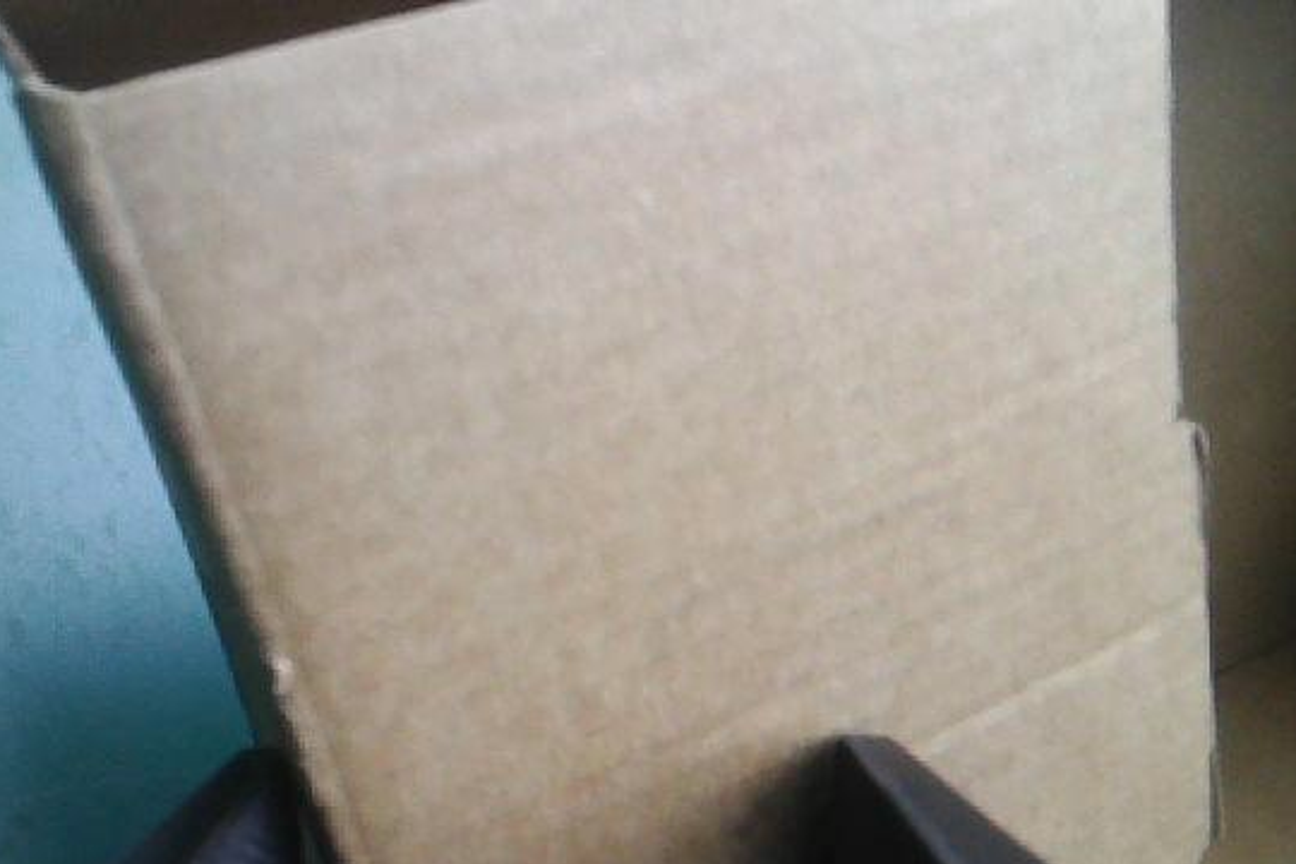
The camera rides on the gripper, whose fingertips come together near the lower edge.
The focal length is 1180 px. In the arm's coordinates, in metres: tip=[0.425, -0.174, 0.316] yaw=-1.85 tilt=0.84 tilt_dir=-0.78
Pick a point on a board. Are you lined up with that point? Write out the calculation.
Board: pixel (711, 433)
Spot straight below the gripper: (572, 828)
Gap right in the picture ≈ -0.001 m
Gap up in the picture ≈ 0.032 m
Picture right, in the arm's axes = (cos(yaw), sin(yaw)) = (cos(-1.85), sin(-1.85)) = (-0.276, -0.961)
Picture up, in the arm's axes = (-sin(yaw), cos(yaw)) = (0.961, -0.276)
Move = gap right * picture right + gap up * picture up = -0.001 * (-0.276, -0.961) + 0.032 * (0.961, -0.276) = (0.031, -0.008) m
Target = tip + move = (0.425, -0.174) + (0.031, -0.008) = (0.456, -0.182) m
Length of the move = sqrt(0.031^2 + (-0.008)^2) = 0.032 m
Lined up (within 0.02 m)? 0.032 >= 0.02, so no
